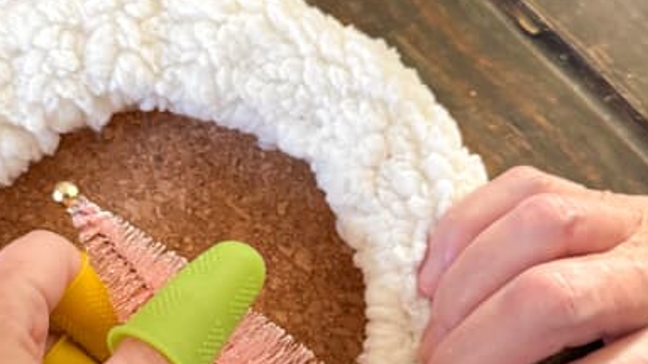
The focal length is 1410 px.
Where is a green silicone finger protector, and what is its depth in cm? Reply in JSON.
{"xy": [197, 310], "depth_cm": 40.9}
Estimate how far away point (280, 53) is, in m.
0.52
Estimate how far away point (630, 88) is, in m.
0.56
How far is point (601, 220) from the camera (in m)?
0.47
